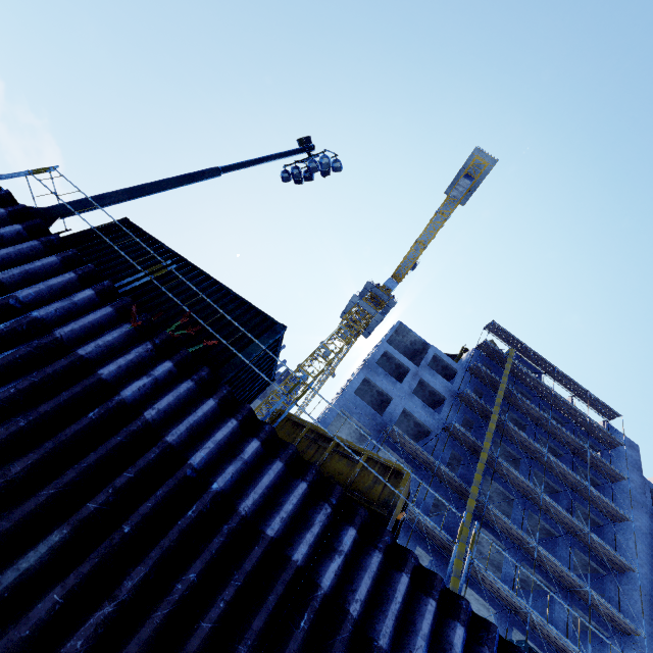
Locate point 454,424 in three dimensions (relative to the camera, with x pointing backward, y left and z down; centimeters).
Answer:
(-2564, -1006, 773)

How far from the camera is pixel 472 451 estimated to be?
2608 centimetres

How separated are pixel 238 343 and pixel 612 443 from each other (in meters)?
40.4

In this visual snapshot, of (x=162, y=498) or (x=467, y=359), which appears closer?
(x=162, y=498)

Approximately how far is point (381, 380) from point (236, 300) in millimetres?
21093

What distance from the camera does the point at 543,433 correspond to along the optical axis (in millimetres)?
30844

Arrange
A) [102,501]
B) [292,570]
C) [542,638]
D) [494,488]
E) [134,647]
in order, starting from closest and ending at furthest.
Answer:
[134,647], [102,501], [292,570], [542,638], [494,488]

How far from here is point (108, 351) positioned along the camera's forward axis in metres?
5.41

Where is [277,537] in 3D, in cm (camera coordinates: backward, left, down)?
(-465, 71, 300)

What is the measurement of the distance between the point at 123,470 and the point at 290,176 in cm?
1387

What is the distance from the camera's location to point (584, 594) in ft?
71.4

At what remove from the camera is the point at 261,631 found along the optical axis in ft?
13.1

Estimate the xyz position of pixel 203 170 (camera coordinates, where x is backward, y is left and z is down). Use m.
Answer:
(-10.48, 3.95, -5.00)

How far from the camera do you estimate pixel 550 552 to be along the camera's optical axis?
25156mm

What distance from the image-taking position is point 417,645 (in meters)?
4.43

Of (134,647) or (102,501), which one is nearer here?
(134,647)

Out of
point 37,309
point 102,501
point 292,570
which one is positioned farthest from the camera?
point 37,309

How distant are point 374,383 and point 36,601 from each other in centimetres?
2488

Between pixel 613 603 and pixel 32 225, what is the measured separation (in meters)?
37.6

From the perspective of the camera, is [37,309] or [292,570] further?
[37,309]

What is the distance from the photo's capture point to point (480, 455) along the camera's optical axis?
78.2ft

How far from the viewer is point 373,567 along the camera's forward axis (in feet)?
15.8

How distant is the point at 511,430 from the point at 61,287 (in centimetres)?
3074
